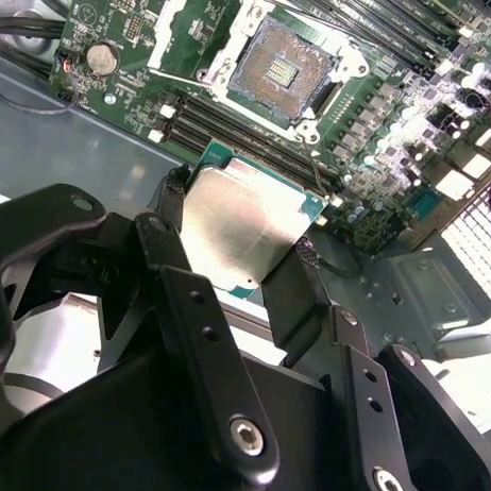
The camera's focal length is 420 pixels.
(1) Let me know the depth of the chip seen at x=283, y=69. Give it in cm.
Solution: 28.7 centimeters
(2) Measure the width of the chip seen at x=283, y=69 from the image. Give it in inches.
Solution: 2.3 inches
